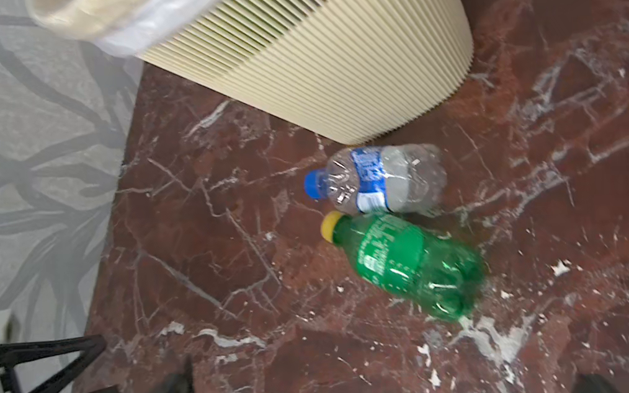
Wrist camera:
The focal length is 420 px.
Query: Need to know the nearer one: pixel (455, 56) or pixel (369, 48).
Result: pixel (369, 48)
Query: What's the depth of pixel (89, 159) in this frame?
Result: about 32.6 in
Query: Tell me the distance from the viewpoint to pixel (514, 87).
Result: about 14.6 in
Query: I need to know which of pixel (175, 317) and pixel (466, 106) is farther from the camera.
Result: pixel (175, 317)
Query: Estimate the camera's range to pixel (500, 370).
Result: about 13.4 in
